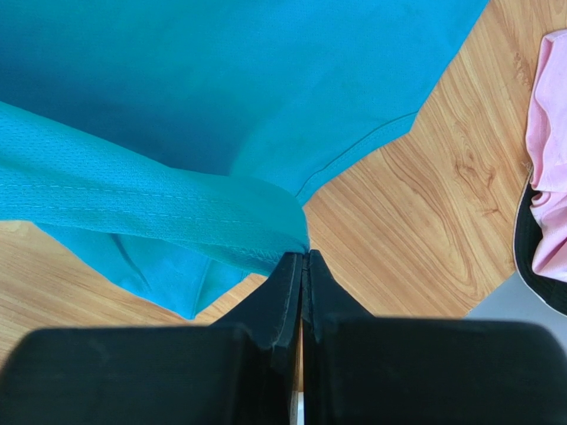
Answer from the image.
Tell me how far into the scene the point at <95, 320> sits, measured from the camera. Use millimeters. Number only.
286
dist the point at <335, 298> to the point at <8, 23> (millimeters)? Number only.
215
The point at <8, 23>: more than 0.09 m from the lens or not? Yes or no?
yes
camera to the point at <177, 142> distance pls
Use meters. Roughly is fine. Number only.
0.24
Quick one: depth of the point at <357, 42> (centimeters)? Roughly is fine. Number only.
24
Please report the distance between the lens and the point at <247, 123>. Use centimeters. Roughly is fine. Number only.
25
